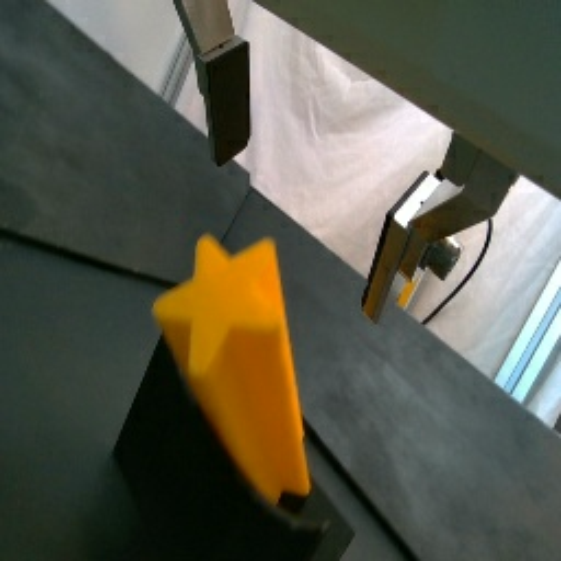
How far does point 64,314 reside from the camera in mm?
283

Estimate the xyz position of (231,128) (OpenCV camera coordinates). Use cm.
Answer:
(-1.8, -4.9, 14.5)

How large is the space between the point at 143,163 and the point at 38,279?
0.195 m

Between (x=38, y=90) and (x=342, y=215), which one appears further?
(x=342, y=215)

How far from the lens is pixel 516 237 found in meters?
0.508

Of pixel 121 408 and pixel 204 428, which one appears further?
pixel 121 408

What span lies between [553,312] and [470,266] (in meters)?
0.115

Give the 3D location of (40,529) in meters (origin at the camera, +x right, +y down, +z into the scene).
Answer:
(-0.105, 0.083, 0.154)

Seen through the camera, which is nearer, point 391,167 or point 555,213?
point 555,213

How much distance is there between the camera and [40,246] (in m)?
0.337

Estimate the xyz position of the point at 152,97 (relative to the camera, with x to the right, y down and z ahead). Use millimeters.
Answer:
(-171, -196, 479)

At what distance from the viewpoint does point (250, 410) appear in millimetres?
155

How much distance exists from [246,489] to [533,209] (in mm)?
551

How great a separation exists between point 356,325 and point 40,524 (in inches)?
14.94

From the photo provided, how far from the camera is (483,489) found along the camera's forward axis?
343mm

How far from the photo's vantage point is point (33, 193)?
332 millimetres

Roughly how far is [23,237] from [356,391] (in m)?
0.369

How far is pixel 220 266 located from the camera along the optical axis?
14.6 centimetres

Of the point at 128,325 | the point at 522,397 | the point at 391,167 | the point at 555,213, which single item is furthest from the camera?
the point at 391,167

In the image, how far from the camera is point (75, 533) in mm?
161

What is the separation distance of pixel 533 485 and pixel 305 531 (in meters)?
0.334

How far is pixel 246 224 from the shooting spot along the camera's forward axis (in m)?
0.591

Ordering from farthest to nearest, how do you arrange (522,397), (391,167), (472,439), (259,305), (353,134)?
(353,134)
(391,167)
(522,397)
(472,439)
(259,305)
